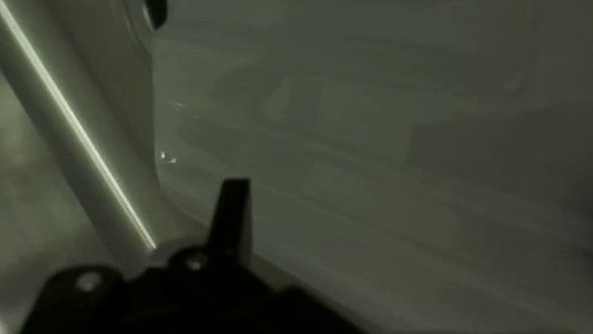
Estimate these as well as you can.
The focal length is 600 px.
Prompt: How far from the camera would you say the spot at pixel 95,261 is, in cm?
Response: 40.6 centimetres

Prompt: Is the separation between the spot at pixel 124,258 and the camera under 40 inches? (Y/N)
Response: Y

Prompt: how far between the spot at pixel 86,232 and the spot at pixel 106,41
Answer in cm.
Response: 13.2 centimetres

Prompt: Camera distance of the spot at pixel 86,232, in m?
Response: 0.412 metres

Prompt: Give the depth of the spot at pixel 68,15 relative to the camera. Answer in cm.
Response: 43.5 centimetres

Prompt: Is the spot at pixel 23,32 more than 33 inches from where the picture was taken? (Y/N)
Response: N

